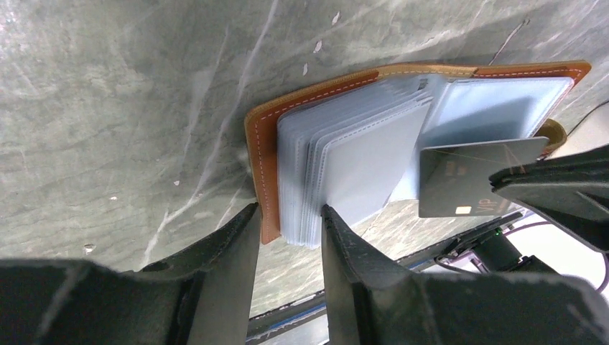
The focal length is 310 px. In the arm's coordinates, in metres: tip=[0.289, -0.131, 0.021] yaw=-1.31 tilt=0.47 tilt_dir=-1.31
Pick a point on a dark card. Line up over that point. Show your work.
Dark card: pixel (457, 165)
Where the gripper would land: (290, 210)
Gap right in the image: about 0.093 m
Gap up in the image: about 0.001 m
Image right, in the arm's axes = (cos(yaw), sin(yaw)) = (cos(-1.31), sin(-1.31)) = (0.258, -0.966)
Image up, in the arm's axes = (-sin(yaw), cos(yaw)) = (0.966, 0.258)
Move = gap right * image right + gap up * image up = 0.093 * (0.258, -0.966) + 0.001 * (0.966, 0.258) = (0.025, -0.090) m
Goal = tip + move = (0.289, -0.131) + (0.025, -0.090) = (0.314, -0.221) m
Length of the move = sqrt(0.025^2 + (-0.090)^2) = 0.093 m
Lined up before moving (within 0.02 m)? 0.093 >= 0.02, so no
